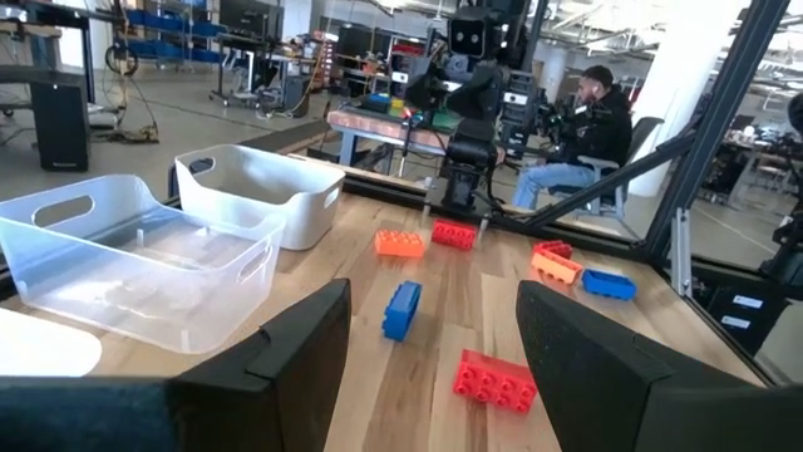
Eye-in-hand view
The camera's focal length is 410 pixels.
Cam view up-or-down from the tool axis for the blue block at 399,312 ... down
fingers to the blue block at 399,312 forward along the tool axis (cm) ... 22.8
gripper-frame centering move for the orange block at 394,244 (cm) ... 2.5 to the left, 15.0 down
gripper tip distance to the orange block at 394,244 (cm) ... 43.8
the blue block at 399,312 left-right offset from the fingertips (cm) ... 1.5 to the left
